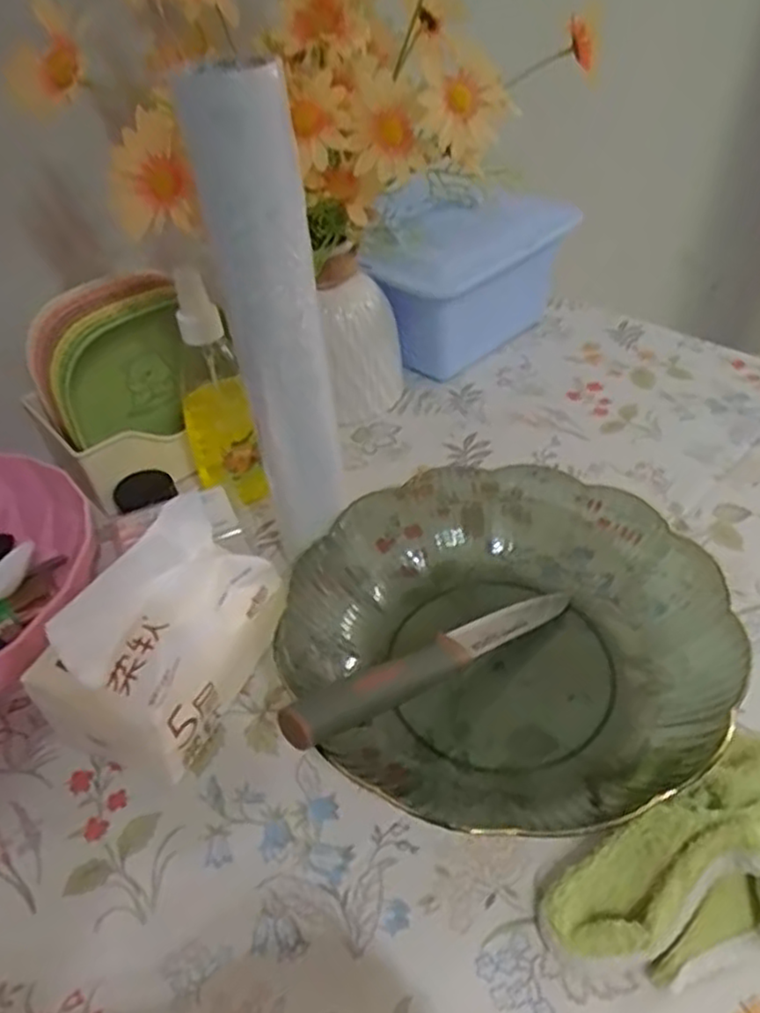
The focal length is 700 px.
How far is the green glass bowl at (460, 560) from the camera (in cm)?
41.0
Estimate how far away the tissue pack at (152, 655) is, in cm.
39.5
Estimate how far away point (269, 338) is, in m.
0.368
